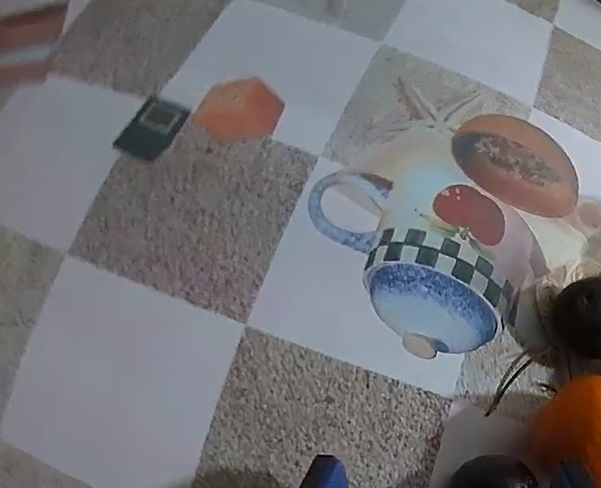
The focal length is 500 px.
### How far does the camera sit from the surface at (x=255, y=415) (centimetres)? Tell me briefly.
Close to 13.8 centimeters.

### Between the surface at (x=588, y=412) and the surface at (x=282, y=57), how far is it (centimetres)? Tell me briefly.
Just about 16.4 centimeters.

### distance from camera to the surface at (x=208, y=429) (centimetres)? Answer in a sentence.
Its depth is about 13.6 centimeters.

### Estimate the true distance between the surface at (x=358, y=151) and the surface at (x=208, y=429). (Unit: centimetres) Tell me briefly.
About 10.3 centimeters apart.

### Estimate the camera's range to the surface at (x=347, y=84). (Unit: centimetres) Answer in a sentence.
That's 18.4 centimeters.

